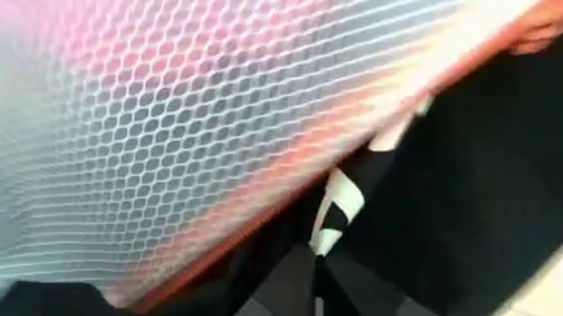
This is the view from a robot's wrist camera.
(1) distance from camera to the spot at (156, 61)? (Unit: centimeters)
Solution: 12.7 cm.
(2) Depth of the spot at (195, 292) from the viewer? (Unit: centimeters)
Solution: 13.4 cm.
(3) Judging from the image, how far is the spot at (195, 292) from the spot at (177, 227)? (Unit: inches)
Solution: 0.9 in.
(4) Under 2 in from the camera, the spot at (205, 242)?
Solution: No.
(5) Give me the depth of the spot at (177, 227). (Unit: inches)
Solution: 5.1 in.
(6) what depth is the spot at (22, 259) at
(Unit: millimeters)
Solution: 137 mm.
